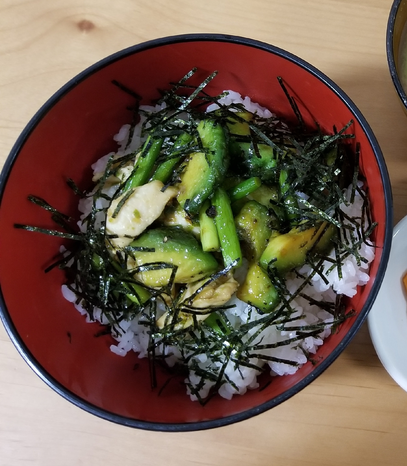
> For the log: distance between the white rice at pixel (x=240, y=312) and the chicken slice at pixel (x=137, y=211)? Measure in cm. A rough figure will do. Leave out the unit.
6
> What's the camera's distance to the white rice? Measure in cm. A rough figure will do. Leave out the unit.
26
> how far the point at (x=15, y=321) from the point at (x=283, y=73)
Measure in cm. A rough figure will do. Leave out the unit.
15
> Find the distance between the chicken slice at pixel (x=137, y=211) and the camera. Measure in cm. A rough figure will do. Leave out the unit.
24
> Please determine how far apart the point at (x=213, y=51) and the point at (x=234, y=229) are. Measure in cm. A rough figure will do. Leave out the unit.
8
> From the camera, how far is the point at (x=15, y=321)? Measure in cm. A rough figure will do. Leave out the unit.
24
> How far does the point at (x=213, y=51) lie from the point of view of this shot? Measure in cm. A rough figure will do. Leave out the unit.
26
> Report the depth value at the point at (x=234, y=229). Measure in cm. A rough figure will do. Leave out the unit.
24
